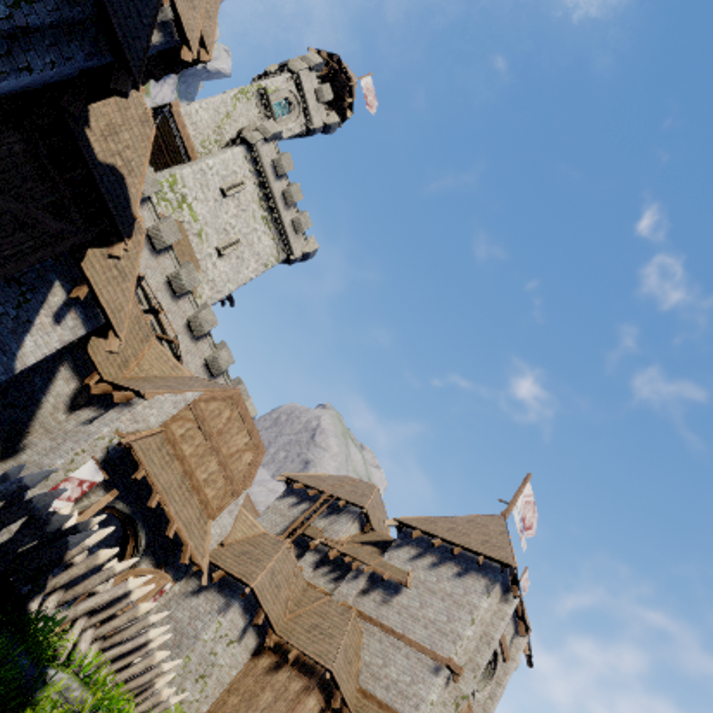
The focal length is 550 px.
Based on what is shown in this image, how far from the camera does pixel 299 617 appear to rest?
24.1m

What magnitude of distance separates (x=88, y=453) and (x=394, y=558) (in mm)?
17674

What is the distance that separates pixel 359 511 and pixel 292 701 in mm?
12230

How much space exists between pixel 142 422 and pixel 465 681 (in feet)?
57.5

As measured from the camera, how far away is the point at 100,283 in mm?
15493

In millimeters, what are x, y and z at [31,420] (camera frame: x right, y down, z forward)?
(-10401, 2049, 17717)

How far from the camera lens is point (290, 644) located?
72.8 feet

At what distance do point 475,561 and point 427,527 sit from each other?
325 centimetres

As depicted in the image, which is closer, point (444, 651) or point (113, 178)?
point (113, 178)

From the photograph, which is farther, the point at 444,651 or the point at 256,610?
the point at 444,651

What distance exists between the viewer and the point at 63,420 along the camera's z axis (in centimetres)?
1824

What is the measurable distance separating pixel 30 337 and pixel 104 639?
778cm

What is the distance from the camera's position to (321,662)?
2122cm

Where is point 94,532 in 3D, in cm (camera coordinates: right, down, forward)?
(-455, 306, 965)

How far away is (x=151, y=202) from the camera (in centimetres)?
3197

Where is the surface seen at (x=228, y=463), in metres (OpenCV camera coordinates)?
(-4.64, 3.91, 20.24)

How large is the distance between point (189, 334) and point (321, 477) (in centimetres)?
1262

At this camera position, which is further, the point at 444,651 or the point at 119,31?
the point at 444,651

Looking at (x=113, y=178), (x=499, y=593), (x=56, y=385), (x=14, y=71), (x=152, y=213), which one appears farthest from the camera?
(x=152, y=213)

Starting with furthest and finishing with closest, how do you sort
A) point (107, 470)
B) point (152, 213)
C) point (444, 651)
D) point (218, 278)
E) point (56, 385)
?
point (218, 278) > point (152, 213) > point (444, 651) > point (56, 385) > point (107, 470)

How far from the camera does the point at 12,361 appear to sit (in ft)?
47.0

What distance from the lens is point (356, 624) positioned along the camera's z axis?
987 inches

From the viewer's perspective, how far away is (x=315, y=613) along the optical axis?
2461 cm
